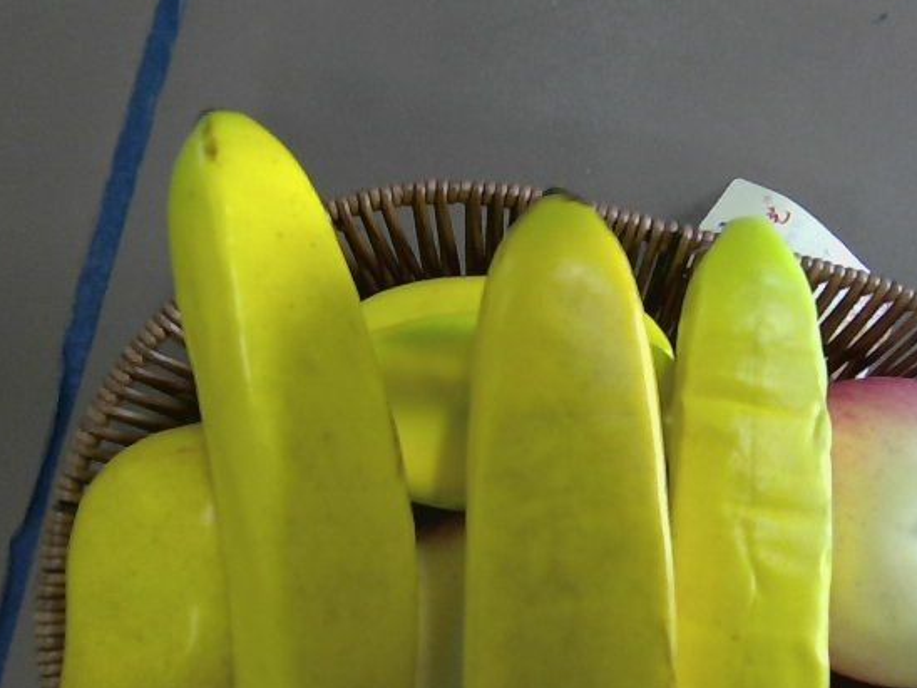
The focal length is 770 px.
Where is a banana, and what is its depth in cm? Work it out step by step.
Pixel: (569, 633)
Edges: (467, 486), (665, 486)
Span in the image = 665 − 467 = 198 px
Physical span ≈ 3.4 cm
Distance = focal length × physical span ÷ span in the image = 770 × 3.4 ÷ 198 = 13.2 cm
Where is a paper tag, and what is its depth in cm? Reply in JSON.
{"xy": [745, 198], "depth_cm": 26.3}
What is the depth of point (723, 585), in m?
0.153
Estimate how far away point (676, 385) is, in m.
0.174
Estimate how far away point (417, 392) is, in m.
0.180
